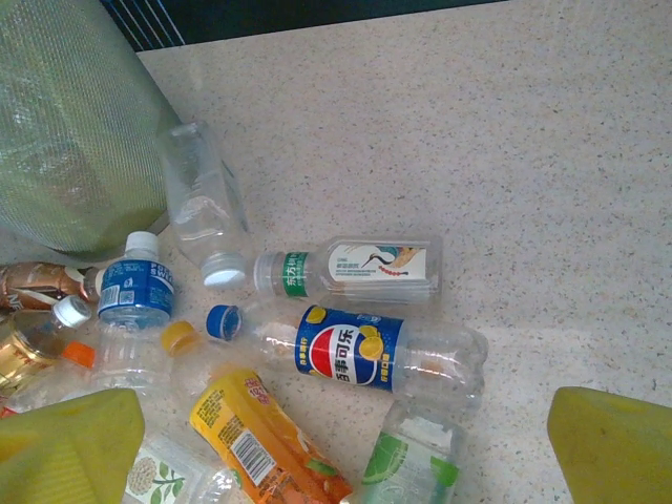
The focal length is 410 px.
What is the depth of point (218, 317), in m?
0.355
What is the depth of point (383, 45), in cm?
51.4
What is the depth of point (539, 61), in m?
0.448
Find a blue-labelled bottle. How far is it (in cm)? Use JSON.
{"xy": [137, 289], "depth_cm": 36.6}
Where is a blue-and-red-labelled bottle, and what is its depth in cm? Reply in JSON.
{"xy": [427, 361], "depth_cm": 29.2}
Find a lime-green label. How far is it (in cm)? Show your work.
Position in the image: (295, 259)
Edges: (295, 252), (295, 296)
Size in pixels = 296 - 252 = 44 px
Real size ≈ 3.8 cm
Depth = focal length × real size / size in pixels = 410 × 3.8 / 44 = 35.4 cm
